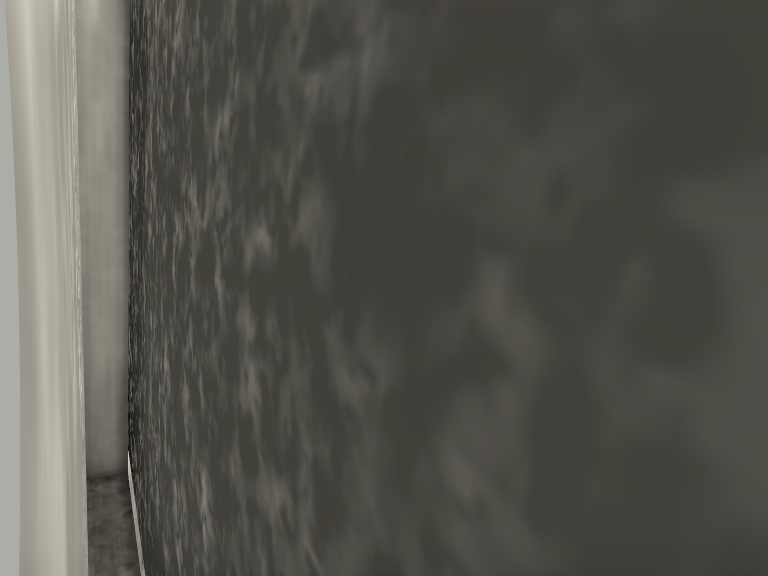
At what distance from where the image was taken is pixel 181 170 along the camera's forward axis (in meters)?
0.585

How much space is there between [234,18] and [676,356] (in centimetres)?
38.1

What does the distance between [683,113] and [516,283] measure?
54mm

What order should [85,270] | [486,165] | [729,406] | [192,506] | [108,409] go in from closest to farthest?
1. [729,406]
2. [486,165]
3. [192,506]
4. [85,270]
5. [108,409]

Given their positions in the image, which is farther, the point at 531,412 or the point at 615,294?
the point at 531,412

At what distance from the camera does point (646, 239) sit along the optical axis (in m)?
0.105

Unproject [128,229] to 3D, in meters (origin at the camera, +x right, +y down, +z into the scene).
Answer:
(-0.608, -0.139, 1.250)

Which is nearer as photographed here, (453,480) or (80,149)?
(453,480)

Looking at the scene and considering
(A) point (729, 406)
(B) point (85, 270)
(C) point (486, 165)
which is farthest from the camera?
(B) point (85, 270)

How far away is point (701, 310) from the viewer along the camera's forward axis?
9.6 cm

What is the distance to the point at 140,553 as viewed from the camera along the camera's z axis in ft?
3.775

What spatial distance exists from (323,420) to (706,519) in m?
0.179

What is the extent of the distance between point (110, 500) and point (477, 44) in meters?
1.529

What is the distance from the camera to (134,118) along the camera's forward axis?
3.490ft

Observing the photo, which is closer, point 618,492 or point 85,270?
point 618,492

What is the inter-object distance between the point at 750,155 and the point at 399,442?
14.0 centimetres

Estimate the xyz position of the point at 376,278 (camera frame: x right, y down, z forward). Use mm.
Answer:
(-3, -4, 202)

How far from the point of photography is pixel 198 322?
517mm

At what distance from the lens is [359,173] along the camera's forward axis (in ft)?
0.698

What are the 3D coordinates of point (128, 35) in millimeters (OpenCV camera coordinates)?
(-547, -541, 1124)

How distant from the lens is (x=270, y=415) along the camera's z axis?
0.322m

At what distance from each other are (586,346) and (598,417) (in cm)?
1.6

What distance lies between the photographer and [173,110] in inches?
24.63
